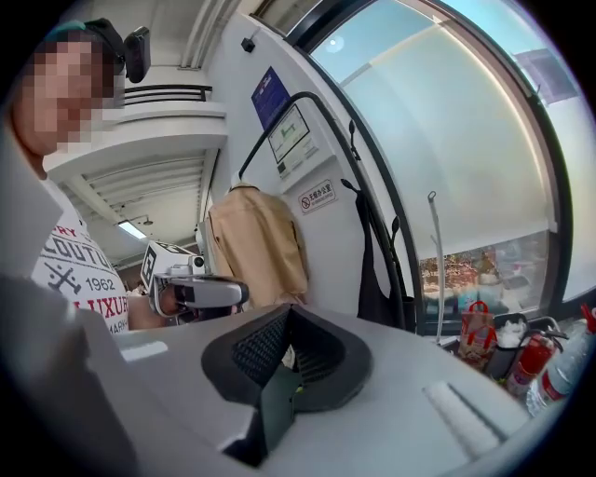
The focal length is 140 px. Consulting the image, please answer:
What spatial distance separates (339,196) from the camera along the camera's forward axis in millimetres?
631

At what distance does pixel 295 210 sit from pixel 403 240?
0.654 meters

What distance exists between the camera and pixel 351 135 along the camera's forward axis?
31.5cm

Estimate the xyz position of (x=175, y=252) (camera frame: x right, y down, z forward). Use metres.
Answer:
(-0.198, 0.027, 0.186)

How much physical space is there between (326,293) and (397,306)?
566mm

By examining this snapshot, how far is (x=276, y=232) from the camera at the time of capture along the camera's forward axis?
0.813 meters

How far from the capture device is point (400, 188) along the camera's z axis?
667mm

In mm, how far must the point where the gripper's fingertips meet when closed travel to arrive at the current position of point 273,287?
705

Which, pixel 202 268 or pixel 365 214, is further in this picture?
pixel 365 214

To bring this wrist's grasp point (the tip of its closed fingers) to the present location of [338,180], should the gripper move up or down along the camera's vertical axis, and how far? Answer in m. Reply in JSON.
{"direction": "up", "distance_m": 0.309}

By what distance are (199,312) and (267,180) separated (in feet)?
2.994

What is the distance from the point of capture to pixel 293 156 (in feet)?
2.299

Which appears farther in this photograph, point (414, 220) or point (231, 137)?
point (231, 137)

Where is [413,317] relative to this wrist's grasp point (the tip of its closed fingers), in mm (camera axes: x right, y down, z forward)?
(388, 213, 234)

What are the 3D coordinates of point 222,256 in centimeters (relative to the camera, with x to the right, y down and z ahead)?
(-38.0, 10.7, 66.1)

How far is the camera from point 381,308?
1.055 feet

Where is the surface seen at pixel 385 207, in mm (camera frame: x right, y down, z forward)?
(421, -136, 601)

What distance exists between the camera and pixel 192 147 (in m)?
1.221

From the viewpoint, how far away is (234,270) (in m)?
0.677

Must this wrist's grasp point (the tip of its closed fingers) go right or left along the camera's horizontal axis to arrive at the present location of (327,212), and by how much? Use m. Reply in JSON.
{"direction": "right", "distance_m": 0.164}

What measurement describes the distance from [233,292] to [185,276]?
0.093m

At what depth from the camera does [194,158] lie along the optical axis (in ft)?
5.394

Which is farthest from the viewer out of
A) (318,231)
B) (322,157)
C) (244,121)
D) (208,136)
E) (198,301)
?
(208,136)

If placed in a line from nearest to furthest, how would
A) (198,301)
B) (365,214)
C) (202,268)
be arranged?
1. (198,301)
2. (202,268)
3. (365,214)

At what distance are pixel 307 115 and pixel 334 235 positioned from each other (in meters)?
0.617

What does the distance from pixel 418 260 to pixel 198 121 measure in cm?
229.9

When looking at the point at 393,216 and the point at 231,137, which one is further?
the point at 231,137
